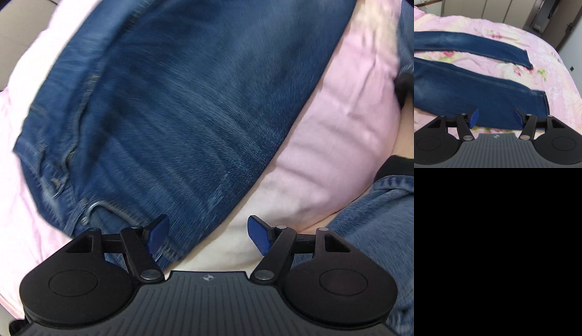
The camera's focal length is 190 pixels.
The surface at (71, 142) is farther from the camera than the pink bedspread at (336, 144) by 58 millimetres.
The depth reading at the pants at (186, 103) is 181 millimetres.
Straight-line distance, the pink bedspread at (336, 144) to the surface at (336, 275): 140 millimetres.
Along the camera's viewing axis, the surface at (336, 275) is 51 millimetres out.
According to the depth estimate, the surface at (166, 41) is 175 millimetres from the camera.
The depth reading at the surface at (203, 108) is 177 millimetres.
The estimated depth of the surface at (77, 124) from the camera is 204 millimetres.
